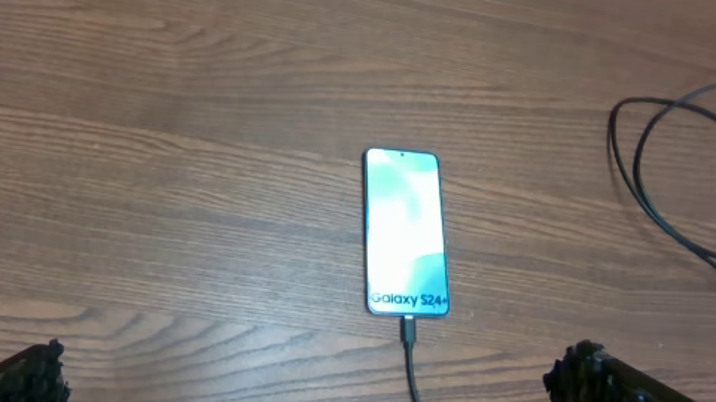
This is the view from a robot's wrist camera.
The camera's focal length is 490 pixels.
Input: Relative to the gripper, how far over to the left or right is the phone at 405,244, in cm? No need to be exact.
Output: 10 centimetres right
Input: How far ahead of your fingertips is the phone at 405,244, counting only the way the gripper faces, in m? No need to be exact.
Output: 0.31 metres
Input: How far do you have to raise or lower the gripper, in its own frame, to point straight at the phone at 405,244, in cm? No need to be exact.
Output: 16 centimetres down
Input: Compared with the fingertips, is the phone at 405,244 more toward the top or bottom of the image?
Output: top
